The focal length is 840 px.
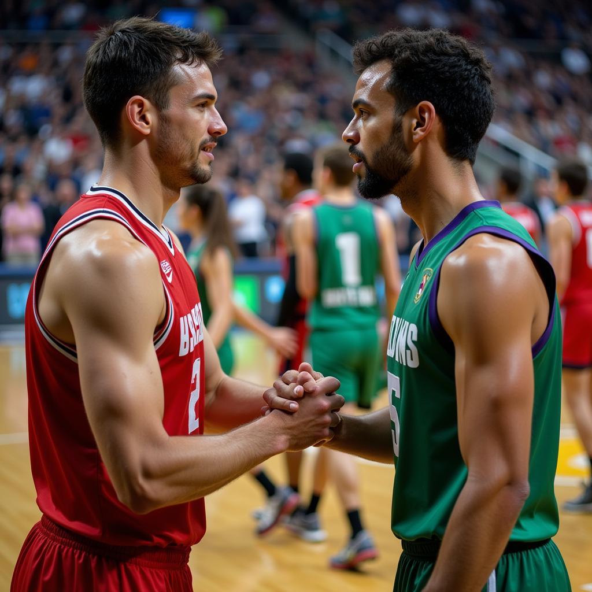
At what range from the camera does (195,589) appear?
4.08 meters

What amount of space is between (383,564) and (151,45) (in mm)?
3139

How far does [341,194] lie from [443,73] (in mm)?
3086

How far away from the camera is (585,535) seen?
188 inches

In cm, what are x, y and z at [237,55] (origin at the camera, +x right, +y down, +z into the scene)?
(-133, -543, 1889)

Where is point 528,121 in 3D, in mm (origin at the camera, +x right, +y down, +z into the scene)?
(5375, -4039, 19312)

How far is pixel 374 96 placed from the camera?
2.16 m

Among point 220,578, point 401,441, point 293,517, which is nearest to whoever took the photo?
point 401,441

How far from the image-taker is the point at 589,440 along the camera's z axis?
525cm

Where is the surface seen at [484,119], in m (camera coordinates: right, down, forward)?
(0.47, -0.44, 2.10)

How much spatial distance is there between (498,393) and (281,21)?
20.8m

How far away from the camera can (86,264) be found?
1.92 m

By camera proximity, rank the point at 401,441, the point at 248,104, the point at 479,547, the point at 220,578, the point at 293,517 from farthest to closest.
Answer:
1. the point at 248,104
2. the point at 293,517
3. the point at 220,578
4. the point at 401,441
5. the point at 479,547

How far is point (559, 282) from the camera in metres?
5.49

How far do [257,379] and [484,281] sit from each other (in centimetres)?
717

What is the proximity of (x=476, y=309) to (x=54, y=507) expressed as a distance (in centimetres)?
119

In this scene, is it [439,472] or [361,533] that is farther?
[361,533]

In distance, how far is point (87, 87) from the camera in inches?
89.9

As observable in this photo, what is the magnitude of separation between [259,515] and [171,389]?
306 centimetres

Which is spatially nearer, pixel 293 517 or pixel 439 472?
pixel 439 472

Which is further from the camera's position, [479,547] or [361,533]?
[361,533]

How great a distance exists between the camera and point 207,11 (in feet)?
63.7

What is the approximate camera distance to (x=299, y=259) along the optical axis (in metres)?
5.07
